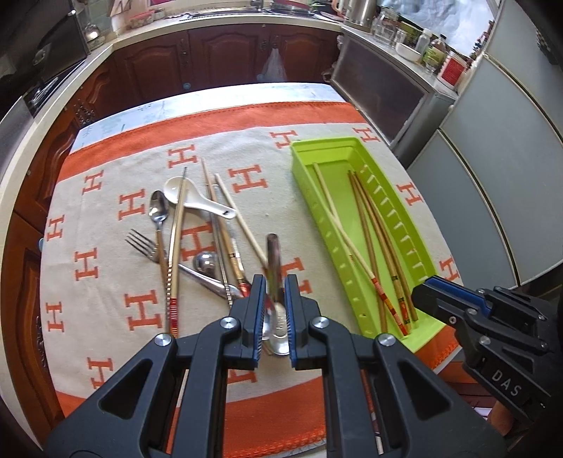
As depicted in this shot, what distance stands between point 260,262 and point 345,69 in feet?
3.47

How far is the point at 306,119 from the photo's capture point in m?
0.39

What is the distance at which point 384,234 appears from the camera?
276 millimetres

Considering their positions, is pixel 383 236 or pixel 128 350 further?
pixel 383 236

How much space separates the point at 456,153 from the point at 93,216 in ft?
2.92

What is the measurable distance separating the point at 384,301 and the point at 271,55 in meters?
1.07

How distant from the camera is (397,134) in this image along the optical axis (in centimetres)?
68.1

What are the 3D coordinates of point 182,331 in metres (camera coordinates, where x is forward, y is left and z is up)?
(0.198, 0.101, -0.118)

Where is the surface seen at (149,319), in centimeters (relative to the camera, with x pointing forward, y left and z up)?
(19.7, 14.2, -11.0)

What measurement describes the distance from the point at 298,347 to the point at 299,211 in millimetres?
223

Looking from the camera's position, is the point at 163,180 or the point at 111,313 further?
the point at 163,180

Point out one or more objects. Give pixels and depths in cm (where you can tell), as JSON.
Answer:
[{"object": "fork", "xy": [141, 243], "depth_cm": 23.7}, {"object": "white ceramic spoon", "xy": [190, 201], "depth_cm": 26.9}, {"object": "lime green tray", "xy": [419, 247], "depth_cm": 23.5}, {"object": "grey cabinet", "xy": [493, 197]}]

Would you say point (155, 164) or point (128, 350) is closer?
point (128, 350)

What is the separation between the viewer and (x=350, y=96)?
0.87m

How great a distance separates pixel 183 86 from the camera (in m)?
0.82

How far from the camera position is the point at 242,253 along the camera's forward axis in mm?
249

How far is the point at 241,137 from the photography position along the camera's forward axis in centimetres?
34.0

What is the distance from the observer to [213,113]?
0.37 meters
